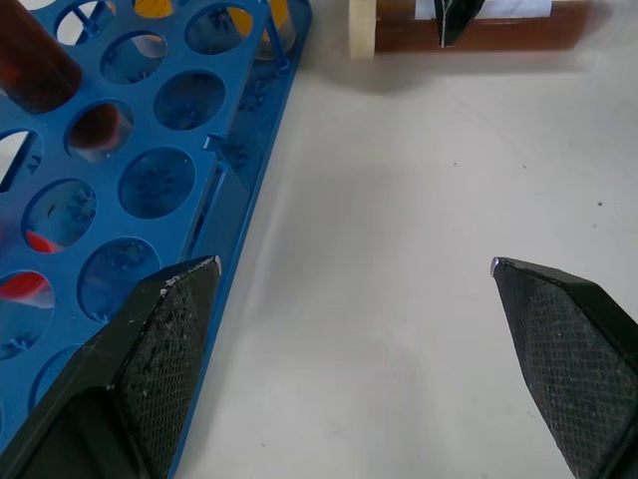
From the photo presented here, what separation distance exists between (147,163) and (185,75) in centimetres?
3.9

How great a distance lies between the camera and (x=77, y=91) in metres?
0.156

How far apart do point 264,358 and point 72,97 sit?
13.0 cm

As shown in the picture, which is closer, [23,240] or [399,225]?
[23,240]

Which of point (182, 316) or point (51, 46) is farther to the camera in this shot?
point (51, 46)

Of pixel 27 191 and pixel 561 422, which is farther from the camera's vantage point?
pixel 27 191

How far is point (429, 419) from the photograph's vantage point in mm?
141

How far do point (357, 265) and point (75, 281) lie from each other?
0.103 m

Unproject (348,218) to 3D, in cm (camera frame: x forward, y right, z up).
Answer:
(17.4, 1.3, 1.0)

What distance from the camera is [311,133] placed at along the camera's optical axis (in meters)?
0.193

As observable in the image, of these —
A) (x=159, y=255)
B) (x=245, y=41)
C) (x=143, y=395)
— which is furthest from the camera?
(x=245, y=41)

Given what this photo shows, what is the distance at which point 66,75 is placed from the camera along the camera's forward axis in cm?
15.1

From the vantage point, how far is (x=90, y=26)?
18.7cm

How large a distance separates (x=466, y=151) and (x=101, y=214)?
151 mm

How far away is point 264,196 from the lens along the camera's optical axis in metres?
0.185

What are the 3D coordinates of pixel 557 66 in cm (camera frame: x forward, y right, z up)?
(18.6, 11.5, 8.4)

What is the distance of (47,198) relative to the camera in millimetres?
153

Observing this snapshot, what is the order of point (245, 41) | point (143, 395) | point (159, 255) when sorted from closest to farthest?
point (143, 395)
point (159, 255)
point (245, 41)

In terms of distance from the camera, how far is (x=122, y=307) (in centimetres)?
6.9

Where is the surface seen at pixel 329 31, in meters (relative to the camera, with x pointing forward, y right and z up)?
(0.214, 0.006, 0.115)

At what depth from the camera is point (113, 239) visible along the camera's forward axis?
13.2cm

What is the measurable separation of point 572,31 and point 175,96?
17.6 cm
